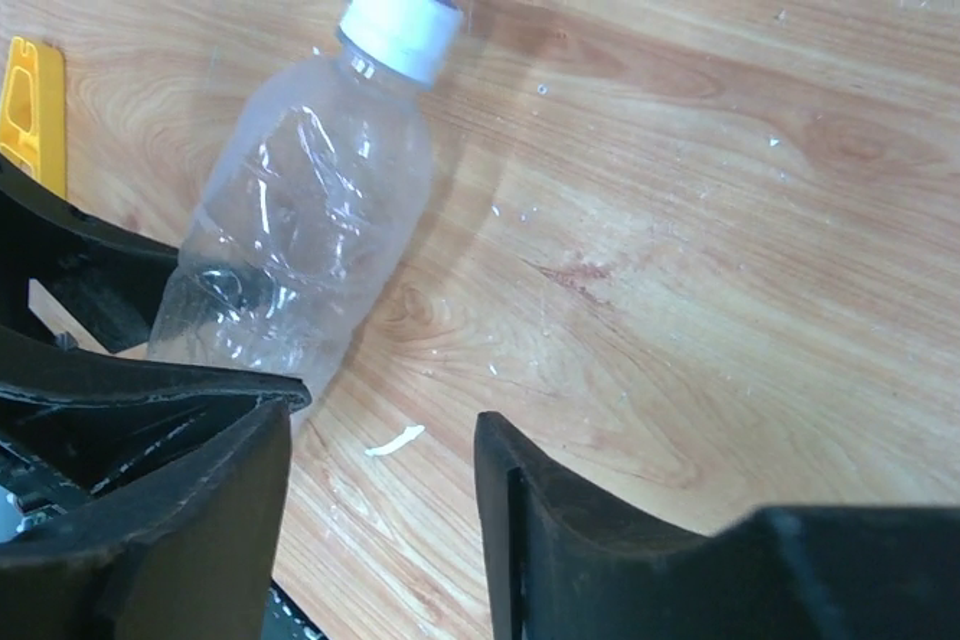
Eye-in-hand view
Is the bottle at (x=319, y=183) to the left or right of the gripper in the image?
left
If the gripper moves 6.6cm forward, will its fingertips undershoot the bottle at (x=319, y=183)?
yes
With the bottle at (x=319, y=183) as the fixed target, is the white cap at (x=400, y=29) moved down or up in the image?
down
